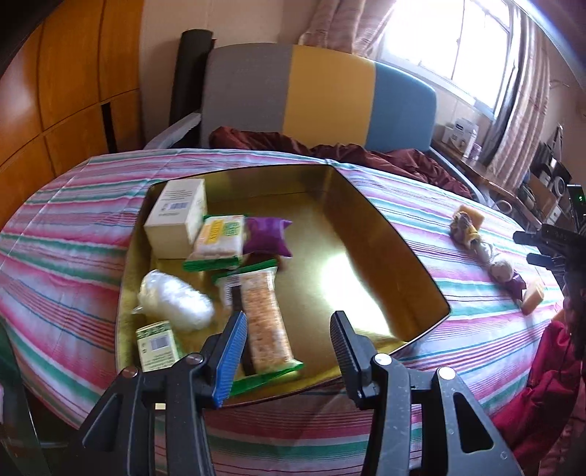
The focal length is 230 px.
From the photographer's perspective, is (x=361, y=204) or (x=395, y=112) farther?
(x=395, y=112)

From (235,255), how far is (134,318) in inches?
4.26

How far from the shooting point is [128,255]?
16.9 cm

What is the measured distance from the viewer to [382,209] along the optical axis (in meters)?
0.356

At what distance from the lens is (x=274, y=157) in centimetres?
44.4

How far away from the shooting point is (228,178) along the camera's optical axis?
0.958 ft

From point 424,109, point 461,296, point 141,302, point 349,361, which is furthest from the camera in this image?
point 424,109

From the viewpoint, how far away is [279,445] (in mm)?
124

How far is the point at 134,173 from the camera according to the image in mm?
372

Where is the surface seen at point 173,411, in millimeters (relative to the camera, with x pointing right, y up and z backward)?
(-33, -45, -48)

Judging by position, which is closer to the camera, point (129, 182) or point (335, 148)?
point (129, 182)

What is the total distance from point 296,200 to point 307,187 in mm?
29

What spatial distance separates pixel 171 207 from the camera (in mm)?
219

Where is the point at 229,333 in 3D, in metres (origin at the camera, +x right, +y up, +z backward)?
(-0.026, -0.034, -0.092)

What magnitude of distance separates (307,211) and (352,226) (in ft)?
0.226

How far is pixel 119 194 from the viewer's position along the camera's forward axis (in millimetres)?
318

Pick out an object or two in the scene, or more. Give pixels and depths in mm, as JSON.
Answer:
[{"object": "long cracker packet", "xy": [266, 319], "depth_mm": 167}, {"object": "small green-labelled box", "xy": [158, 344], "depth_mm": 135}, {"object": "gold tin tray", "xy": [370, 220], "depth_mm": 264}, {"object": "green-edged biscuit pack", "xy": [220, 238], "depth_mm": 216}, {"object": "purple pouch", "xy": [267, 236], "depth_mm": 235}, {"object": "white box", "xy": [176, 216], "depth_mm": 208}]

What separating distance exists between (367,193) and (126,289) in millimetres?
393
